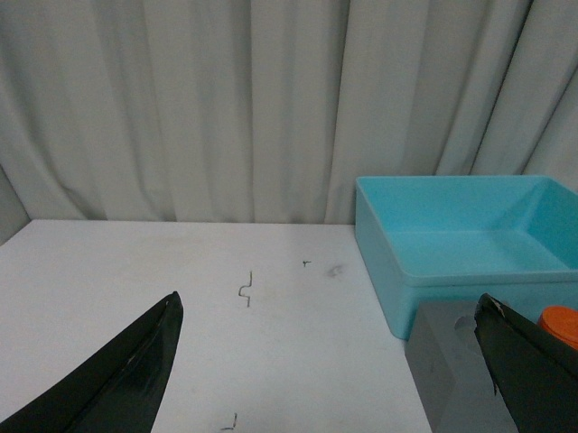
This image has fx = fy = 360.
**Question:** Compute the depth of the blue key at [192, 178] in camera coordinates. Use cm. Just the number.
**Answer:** Not in frame.

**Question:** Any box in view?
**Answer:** Yes.

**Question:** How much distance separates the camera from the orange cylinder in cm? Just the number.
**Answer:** 33.0

